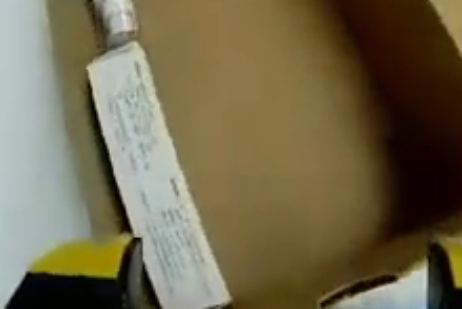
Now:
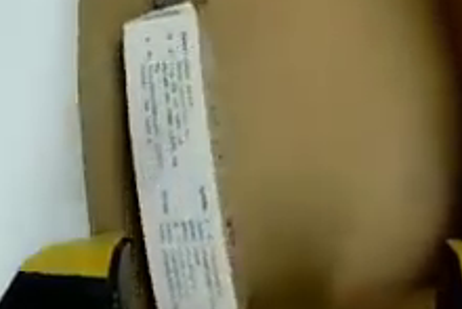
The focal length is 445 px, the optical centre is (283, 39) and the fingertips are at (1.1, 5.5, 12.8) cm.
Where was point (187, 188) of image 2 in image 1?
[160, 183]
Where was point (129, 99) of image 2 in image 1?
[101, 124]
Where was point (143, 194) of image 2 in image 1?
[126, 197]
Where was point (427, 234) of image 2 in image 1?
[372, 196]
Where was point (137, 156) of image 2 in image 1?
[116, 168]
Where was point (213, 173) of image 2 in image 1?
[178, 167]
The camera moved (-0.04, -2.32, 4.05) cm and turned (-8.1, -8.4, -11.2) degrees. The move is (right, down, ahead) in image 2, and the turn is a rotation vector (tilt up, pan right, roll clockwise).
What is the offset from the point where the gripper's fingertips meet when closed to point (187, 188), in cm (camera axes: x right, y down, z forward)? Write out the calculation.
Match in image 1: (160, 183)
Lens distortion: large, but it mostly cancels out here
Without the rotation = (160, 183) rotated by (8.1, 8.4, 11.2) degrees = (212, 94)
Parallax in y = 94 - 188 = -94 px
Pixels from centre = 94 - 39 = 55 px
Depth = (focal length * move down - pixels from centre * move ahead) / parallax = (445 * (-2.32) - 55 * 4.05) / (-94) = (-1032.4 - 222.75) / (-94) = -1255.15 / (-94) = 13.4 cm
Right of the camera ~ -3.0 cm
Down from the camera ~ 4.7 cm
Offset = (right, down, depth) - fingertips = (-3.0, 4.7, 13.4) - (1.1, 5.5, 12.8) = (-4.1, -0.8, 0.6) cm
Would closing now pinch that exact spot? maybe
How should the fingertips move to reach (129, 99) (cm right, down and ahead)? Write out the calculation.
Match in image 1: (101, 124)
Lens distortion: large, but it mostly cancels out here
Without the rotation = (101, 124) rotated by (8.1, 8.4, 11.2) degrees = (168, 29)
Parallax in y = 29 - 99 = -70 px
Pixels from centre = 29 - 39 = -10 px
Depth = (focal length * move down - pixels from centre * move ahead) / parallax = (445 * (-2.32) - (-10) * 4.05) / (-70) = (-1032.4 - (-40.5)) / (-70) = -991.9 / (-70) = 14.2 cm
Right of the camera ~ -5.1 cm
Down from the camera ~ 2.0 cm
Offset = (right, down, depth) - fingertips = (-5.1, 2.0, 14.2) - (1.1, 5.5, 12.8) = (-6.2, -3.5, 1.4) cm
Would closing now pinch that exact spot? no
